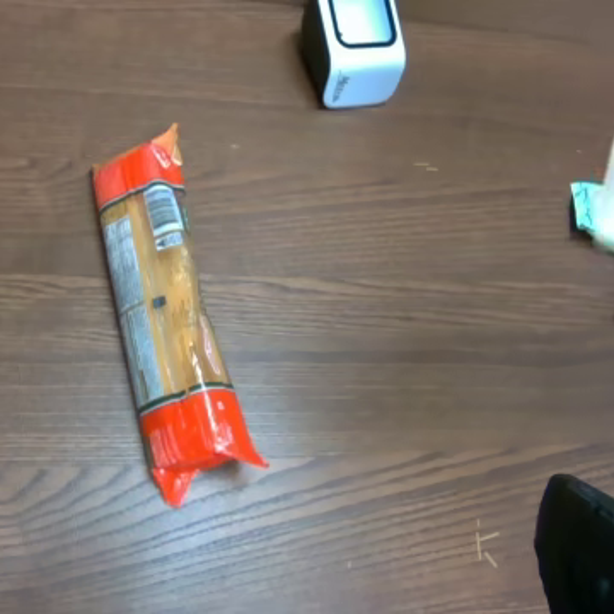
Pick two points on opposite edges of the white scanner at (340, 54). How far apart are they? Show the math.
Physical size: about 10.8 cm
Edges: (304, 54), (405, 54)
Size in the image = 405 - 304 = 101 px
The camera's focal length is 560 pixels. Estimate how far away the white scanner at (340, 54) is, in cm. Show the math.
Depth = focal length * physical size / size in the image = 560 * 10.8 / 101 = 59.9 cm
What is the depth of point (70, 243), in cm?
48.7
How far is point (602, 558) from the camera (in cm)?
7.1
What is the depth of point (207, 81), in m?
0.594
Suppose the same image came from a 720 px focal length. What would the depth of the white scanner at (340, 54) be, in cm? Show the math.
Depth = focal length * physical size / size in the image = 720 * 10.8 / 101 = 77.0 cm
